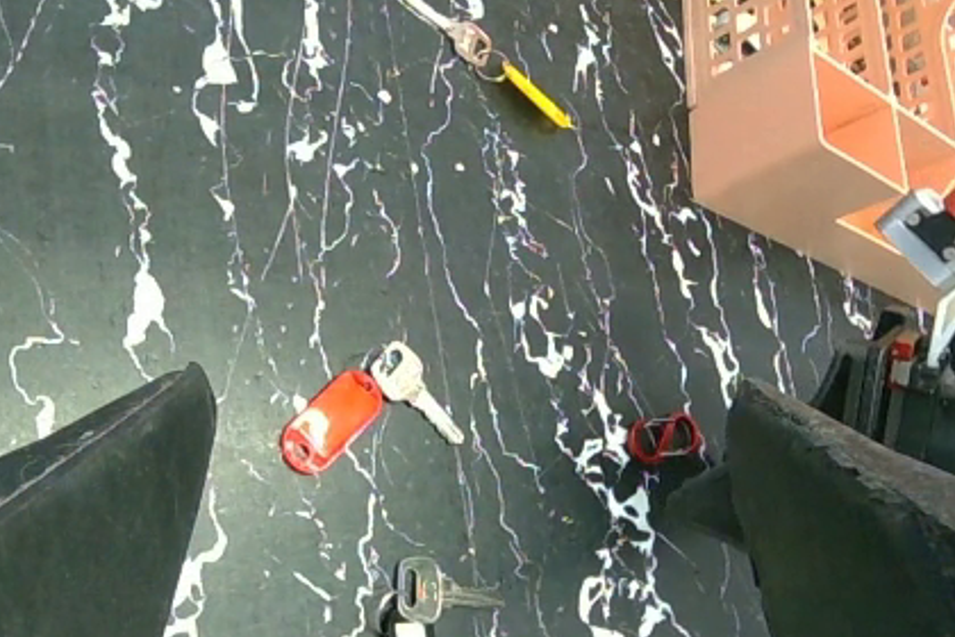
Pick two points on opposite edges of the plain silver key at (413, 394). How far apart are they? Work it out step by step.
Physical span ~ 4.3 cm
Endpoints: (384, 350), (441, 435)
Apparent span = sqrt((441 - 384)**2 + (435 - 350)**2) = 102 px
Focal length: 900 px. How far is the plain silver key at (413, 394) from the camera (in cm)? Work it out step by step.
Depth = focal length * physical span / apparent span = 900 * 4.3 / 102 = 37.9 cm
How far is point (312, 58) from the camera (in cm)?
39.6
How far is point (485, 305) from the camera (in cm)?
41.4
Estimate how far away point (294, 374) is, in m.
0.35
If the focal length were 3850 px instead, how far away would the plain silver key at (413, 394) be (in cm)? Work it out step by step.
Depth = focal length * physical span / apparent span = 3850 * 4.3 / 102 = 162.3 cm
